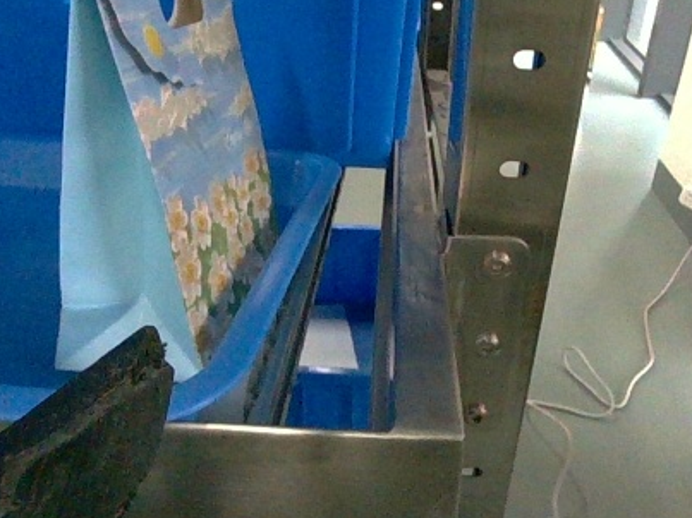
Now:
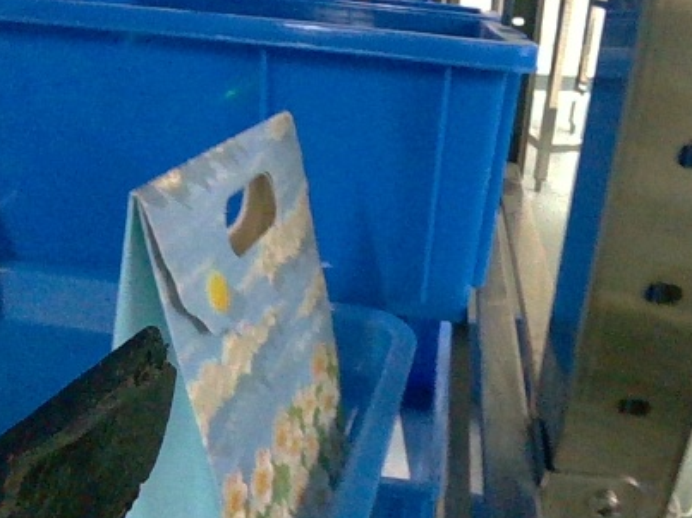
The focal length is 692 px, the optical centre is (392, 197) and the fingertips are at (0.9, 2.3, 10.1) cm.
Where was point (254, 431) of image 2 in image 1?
[192, 178]
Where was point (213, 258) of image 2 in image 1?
[147, 14]
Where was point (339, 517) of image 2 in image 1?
[268, 286]
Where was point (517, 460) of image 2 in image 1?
[427, 241]
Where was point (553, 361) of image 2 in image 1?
[451, 146]
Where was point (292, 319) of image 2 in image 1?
[223, 113]
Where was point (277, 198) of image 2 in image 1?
[204, 1]
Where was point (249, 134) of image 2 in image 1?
out of view
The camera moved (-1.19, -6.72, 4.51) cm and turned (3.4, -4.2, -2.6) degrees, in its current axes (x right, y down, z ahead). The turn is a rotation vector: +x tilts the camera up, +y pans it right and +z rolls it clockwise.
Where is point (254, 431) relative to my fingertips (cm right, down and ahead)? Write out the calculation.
In image 1: (192, 178)
Lens distortion: small
Without the rotation = (192, 178) rotated by (-3.4, 4.2, 2.6) degrees = (246, 211)
Disparity in y = 211 - 431 = -220 px
Pixels from centre = 211 - 197 = 14 px
Depth = (focal length · move down - pixels from centre · move ahead) / disparity = (692 · (-6.72) - 14 · 4.51) / (-220) = (-4650.24 - 63.14) / (-220) = -4713.38 / (-220) = 21.4 cm
Right of the camera = (x - centre x) · depth / focal length = (254 - 392) · 21.4 / 692 = -4.3 cm
Down from the camera = (y - centre y) · depth / focal length = (431 - 197) · 21.4 / 692 = 7.2 cm
Offset = (right, down, depth) - fingertips = (-4.3, 7.2, 21.4) - (0.9, 2.3, 10.1) = (-5.2, 4.9, 11.3) cm
Between the fingers? no
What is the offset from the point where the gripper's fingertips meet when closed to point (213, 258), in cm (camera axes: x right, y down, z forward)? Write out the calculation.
In image 1: (147, 14)
Lens distortion: small
Without the rotation = (147, 14) rotated by (-3.4, 4.2, 2.6) degrees = (213, 51)
Disparity in y = 51 - 258 = -207 px
Pixels from centre = 51 - 197 = -146 px
Depth = (focal length · move down - pixels from centre · move ahead) / disparity = (692 · (-6.72) - (-146) · 4.51) / (-207) = (-4650.24 - (-658.46)) / (-207) = -3991.78 / (-207) = 19.3 cm
Right of the camera = (x - centre x) · depth / focal length = (213 - 392) · 19.3 / 692 = -5.0 cm
Down from the camera = (y - centre y) · depth / focal length = (258 - 197) · 19.3 / 692 = 1.7 cm
Offset = (right, down, depth) - fingertips = (-5.0, 1.7, 19.3) - (0.9, 2.3, 10.1) = (-5.9, -0.6, 9.2) cm
Between the fingers? no
